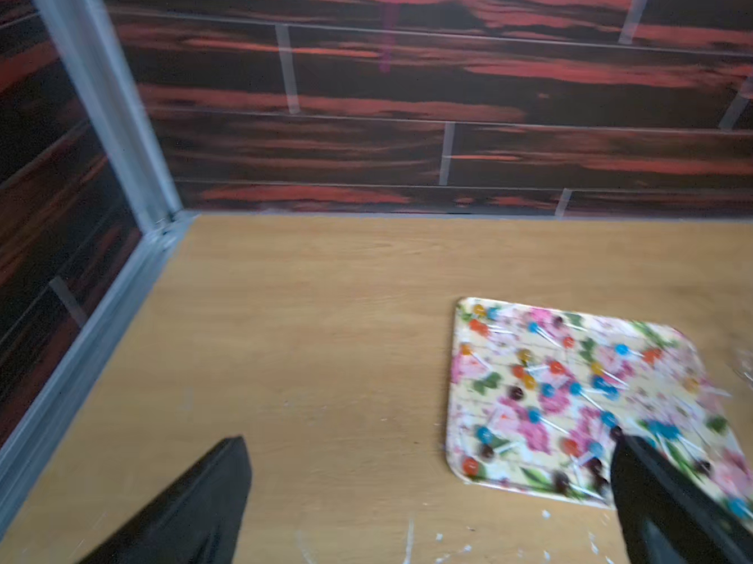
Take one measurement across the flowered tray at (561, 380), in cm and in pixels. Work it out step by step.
Real span ≈ 30.2 cm
Opposite edges: (450, 389), (730, 430)
Span in pixels = √((730 - 450)² + (430 - 389)²) = 283 px
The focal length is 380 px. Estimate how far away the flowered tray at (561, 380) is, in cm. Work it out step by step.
Depth = focal length · real span / span in pixels = 380 · 30.2 / 283 = 40.6 cm
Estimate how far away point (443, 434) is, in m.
0.381
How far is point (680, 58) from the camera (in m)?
0.531
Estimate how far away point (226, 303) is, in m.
0.479
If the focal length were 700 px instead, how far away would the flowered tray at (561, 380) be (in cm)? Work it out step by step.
Depth = focal length · real span / span in pixels = 700 · 30.2 / 283 = 74.7 cm
